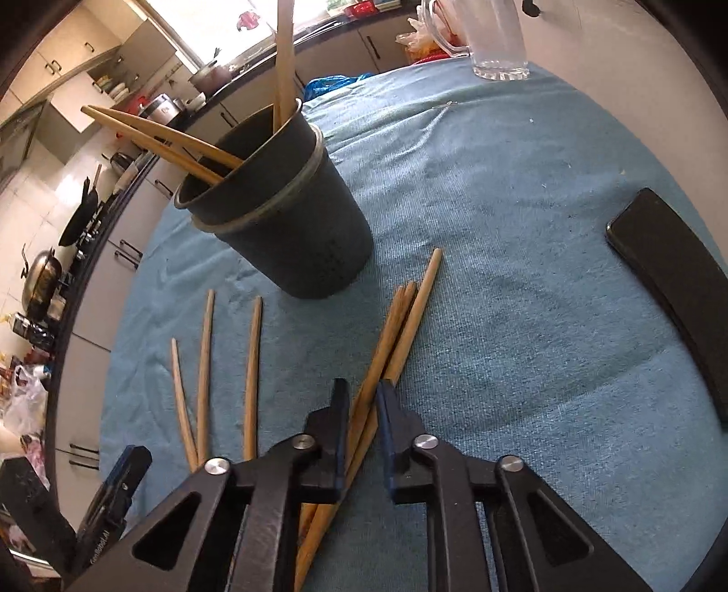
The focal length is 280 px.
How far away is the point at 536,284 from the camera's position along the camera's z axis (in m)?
0.125

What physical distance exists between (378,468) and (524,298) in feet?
0.367

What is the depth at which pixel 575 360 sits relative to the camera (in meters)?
0.103

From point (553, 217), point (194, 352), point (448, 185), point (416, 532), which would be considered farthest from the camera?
point (194, 352)

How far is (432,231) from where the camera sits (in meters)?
0.165

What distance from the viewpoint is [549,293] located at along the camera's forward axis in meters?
0.121

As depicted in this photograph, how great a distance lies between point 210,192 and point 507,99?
0.980 feet

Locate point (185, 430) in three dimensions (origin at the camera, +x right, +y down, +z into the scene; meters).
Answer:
(-0.134, 0.090, 0.173)

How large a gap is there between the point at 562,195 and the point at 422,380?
153 mm

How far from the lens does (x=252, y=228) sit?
11.5 centimetres

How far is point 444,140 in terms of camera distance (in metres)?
0.199

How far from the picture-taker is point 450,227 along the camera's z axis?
0.161 m

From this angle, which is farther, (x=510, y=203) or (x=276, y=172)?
(x=510, y=203)

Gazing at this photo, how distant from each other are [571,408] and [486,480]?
6.9 centimetres

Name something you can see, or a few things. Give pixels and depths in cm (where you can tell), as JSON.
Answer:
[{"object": "black phone", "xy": [673, 283]}, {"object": "glass mug", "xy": [495, 41]}, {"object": "dark holder", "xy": [291, 237], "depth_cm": 12.9}]

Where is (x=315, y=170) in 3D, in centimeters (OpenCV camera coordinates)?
(-2.0, -6.6, 11.5)

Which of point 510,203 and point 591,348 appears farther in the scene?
point 510,203

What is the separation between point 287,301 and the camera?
0.616 ft
